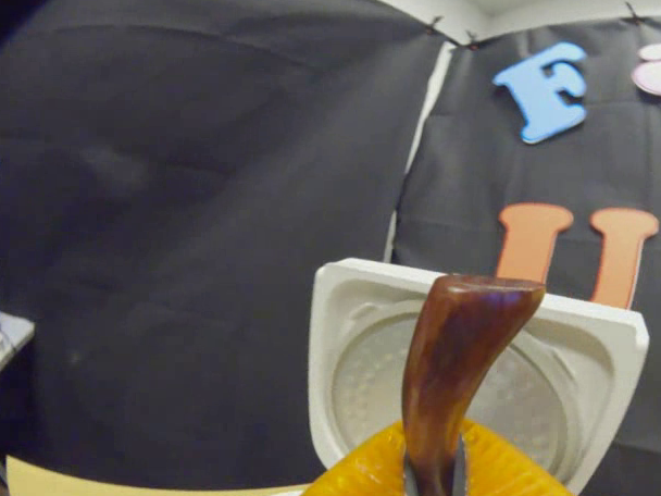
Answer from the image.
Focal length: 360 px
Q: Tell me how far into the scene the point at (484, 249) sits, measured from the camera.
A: 0.645 m
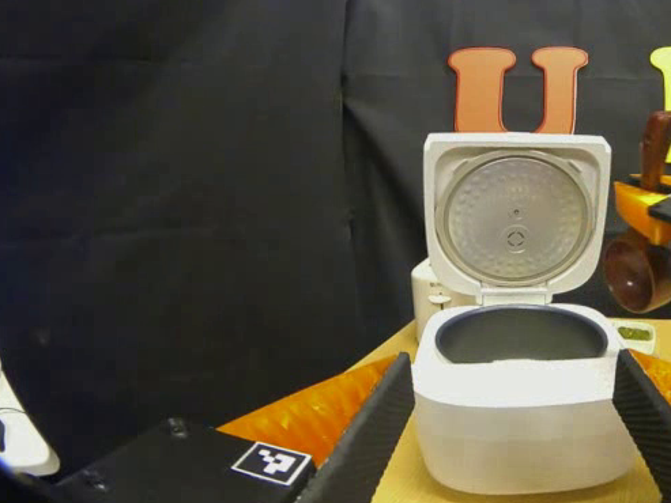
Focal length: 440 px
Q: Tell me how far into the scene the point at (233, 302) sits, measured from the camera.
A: 0.953 m
